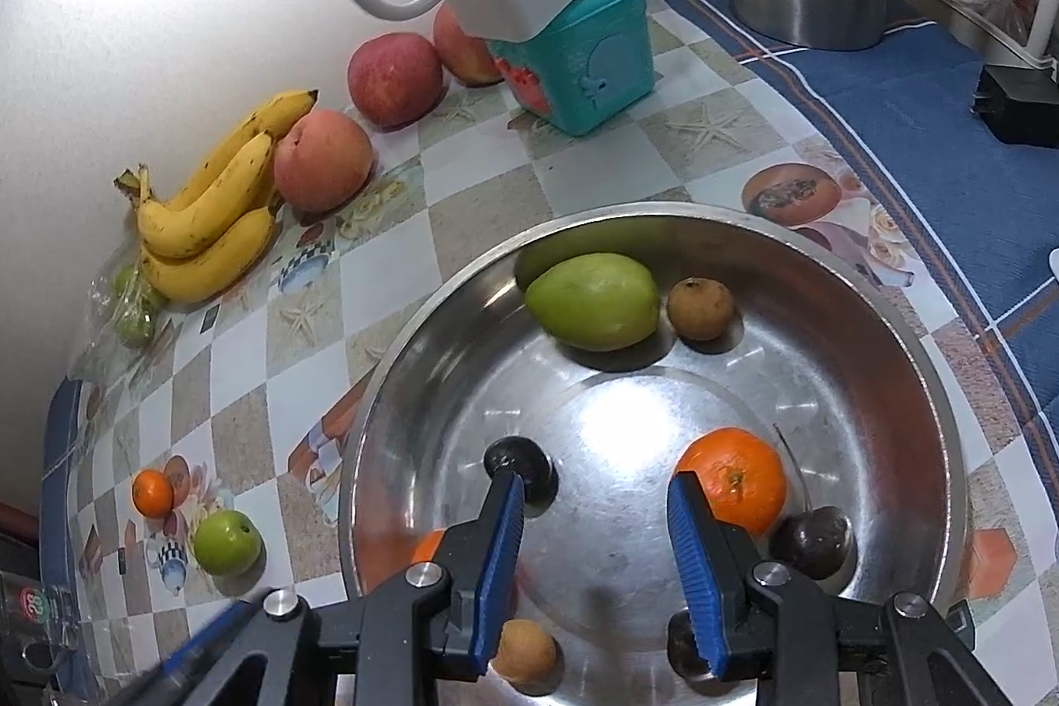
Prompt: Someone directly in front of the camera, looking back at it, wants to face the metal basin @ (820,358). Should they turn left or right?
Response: Left.

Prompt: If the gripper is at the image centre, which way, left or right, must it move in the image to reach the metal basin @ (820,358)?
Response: Right.

